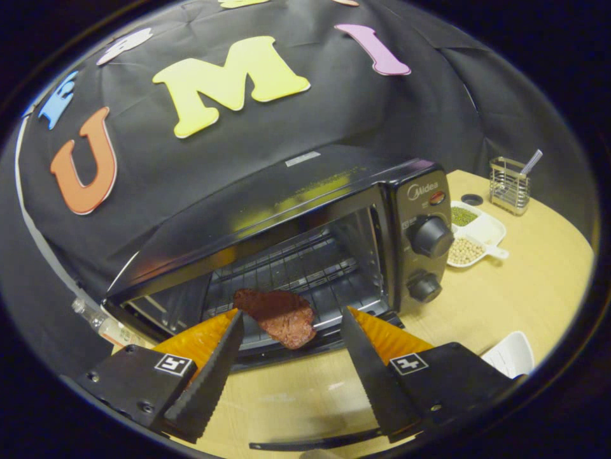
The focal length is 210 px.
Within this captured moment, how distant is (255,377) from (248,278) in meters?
0.18

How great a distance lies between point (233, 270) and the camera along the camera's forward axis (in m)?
0.34

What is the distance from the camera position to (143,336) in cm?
14.7

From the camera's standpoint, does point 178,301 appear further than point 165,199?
No

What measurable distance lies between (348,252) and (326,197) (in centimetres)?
16.7

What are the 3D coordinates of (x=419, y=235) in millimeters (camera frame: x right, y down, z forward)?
(82, 5, 132)

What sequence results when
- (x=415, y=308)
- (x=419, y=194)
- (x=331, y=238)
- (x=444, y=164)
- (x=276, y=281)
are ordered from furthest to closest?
(x=444, y=164) > (x=331, y=238) > (x=276, y=281) > (x=415, y=308) > (x=419, y=194)

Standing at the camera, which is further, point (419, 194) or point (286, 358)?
point (286, 358)

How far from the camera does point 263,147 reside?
1.450 feet

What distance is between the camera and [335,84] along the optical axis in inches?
15.93

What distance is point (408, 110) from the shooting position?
0.47 meters

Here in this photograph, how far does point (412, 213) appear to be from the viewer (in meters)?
0.12

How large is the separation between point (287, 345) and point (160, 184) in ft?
1.61

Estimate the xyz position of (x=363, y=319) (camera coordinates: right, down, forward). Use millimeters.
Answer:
(40, 69, 123)

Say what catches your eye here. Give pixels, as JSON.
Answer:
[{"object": "wire rack", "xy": [289, 261]}]

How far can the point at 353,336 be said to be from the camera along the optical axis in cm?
11.2

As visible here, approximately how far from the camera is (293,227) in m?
0.12

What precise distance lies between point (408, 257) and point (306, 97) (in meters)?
0.49
